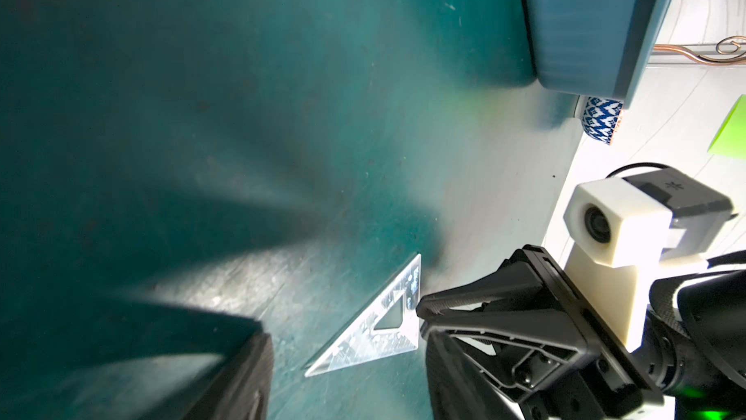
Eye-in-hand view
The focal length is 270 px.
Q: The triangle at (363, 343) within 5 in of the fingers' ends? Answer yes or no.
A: yes
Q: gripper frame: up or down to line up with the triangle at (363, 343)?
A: down
